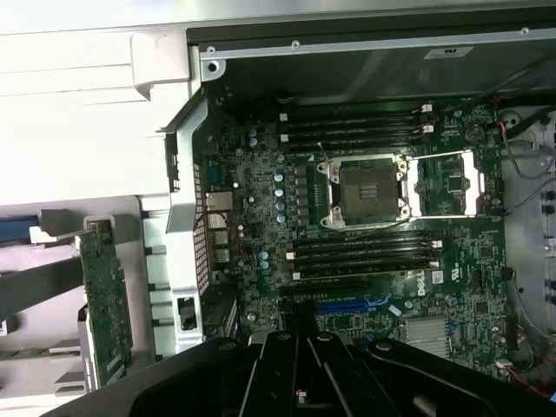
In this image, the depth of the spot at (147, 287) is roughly 368 millimeters.
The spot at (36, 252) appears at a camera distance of 361 millimeters.
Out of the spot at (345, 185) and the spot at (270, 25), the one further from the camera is the spot at (345, 185).
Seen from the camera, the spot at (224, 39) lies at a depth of 198 millimeters.
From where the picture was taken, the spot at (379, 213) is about 351 millimeters away.
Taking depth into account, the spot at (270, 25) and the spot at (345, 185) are 187 millimeters apart.
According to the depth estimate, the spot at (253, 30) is 198 millimeters from the camera.
